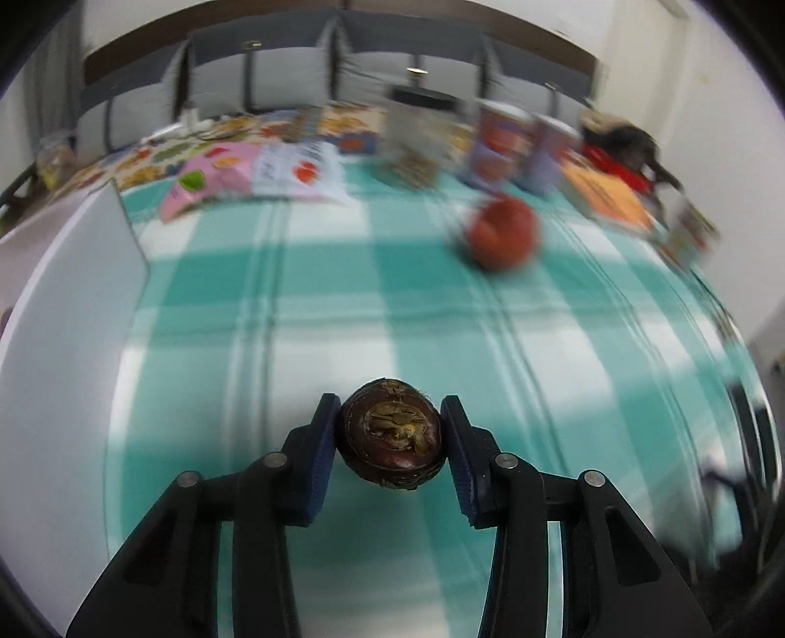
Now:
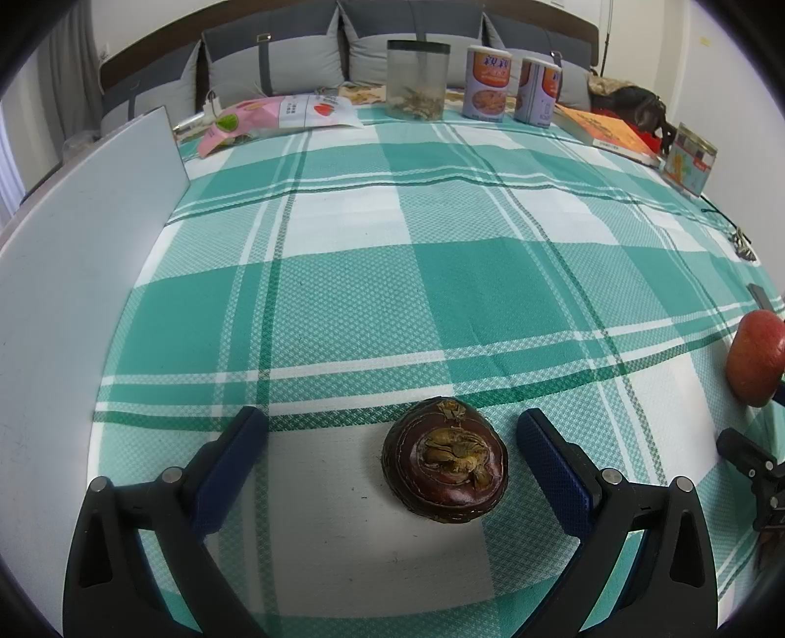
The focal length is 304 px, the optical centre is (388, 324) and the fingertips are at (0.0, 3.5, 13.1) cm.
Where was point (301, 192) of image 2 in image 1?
[280, 325]
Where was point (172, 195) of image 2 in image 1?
[130, 291]
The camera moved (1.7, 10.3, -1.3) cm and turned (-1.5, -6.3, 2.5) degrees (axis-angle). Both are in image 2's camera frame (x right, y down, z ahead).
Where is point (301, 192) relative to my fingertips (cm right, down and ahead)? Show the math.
In image 1: (280, 325)
Lens distortion: too large to triangulate
Estimated depth ≈ 21.2 cm
Right of the camera ≈ -6.7 cm
Down from the camera ≈ -10.2 cm
Offset = (right, down, depth) − fingertips = (-6.7, -10.2, 21.2) − (0.0, 3.5, 13.1) = (-6.7, -13.7, 8.1) cm
Between the fingers? no
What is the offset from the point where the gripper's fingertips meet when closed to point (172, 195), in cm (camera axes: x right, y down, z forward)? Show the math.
In image 1: (130, 291)
Lens distortion: too large to triangulate
Estimated depth ≈ 21.3 cm
Right of the camera ≈ -20.4 cm
Down from the camera ≈ -12.2 cm
Offset = (right, down, depth) − fingertips = (-20.4, -12.2, 21.3) − (0.0, 3.5, 13.1) = (-20.4, -15.7, 8.2) cm
Between the fingers? no
